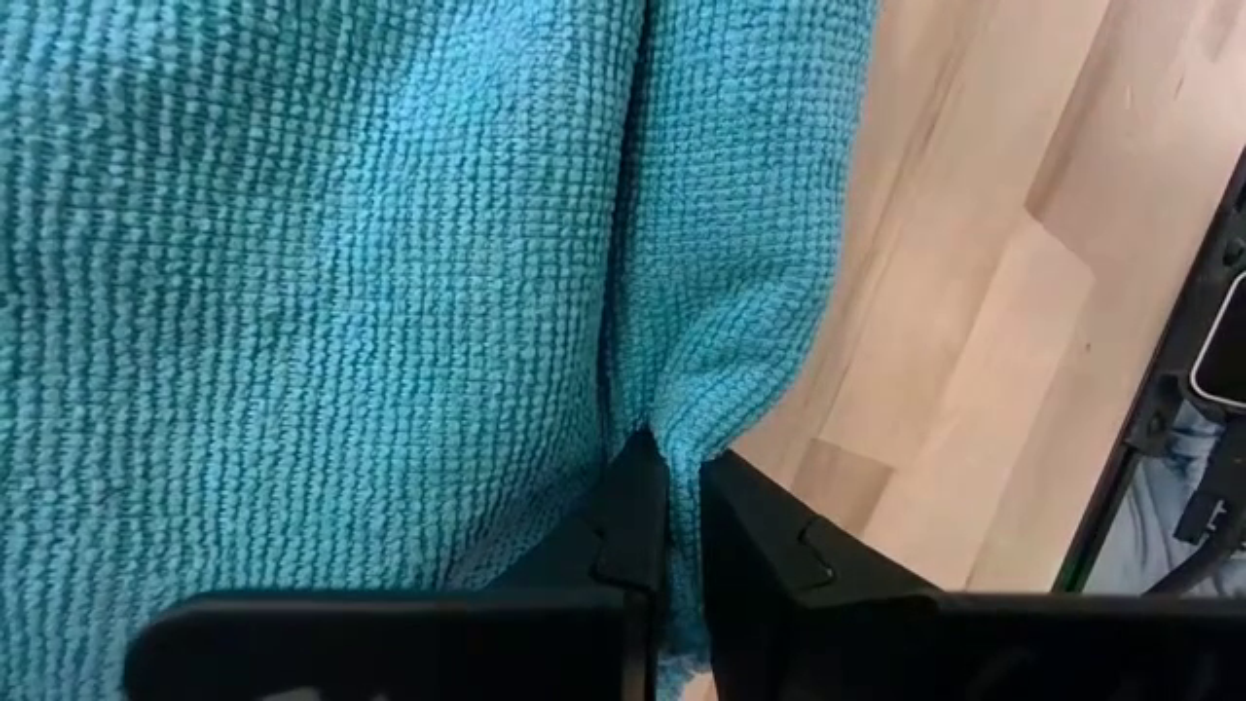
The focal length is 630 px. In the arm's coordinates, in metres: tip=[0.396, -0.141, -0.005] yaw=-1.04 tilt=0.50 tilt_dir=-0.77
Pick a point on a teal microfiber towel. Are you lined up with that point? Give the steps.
Teal microfiber towel: at (417, 236)
Going straight down, the gripper lands at: (658, 448)
Error right in the image ~ -0.041 m
Error up in the image ~ 0.040 m
Image right, in the arm's axes = (cos(yaw), sin(yaw)) = (cos(-1.04), sin(-1.04)) = (0.506, -0.862)
Image up, in the arm's axes = (-sin(yaw), cos(yaw)) = (0.862, 0.506)
Move = error right * image right + error up * image up = -0.041 * (0.506, -0.862) + 0.040 * (0.862, 0.506) = (0.014, 0.056) m
Target = tip + move = (0.396, -0.141) + (0.014, 0.056) = (0.410, -0.085) m
Distance to move = sqrt(0.014**2 + 0.056**2) = 0.058 m
Lined up (within 0.02 m)? 0.058 >= 0.02, so no
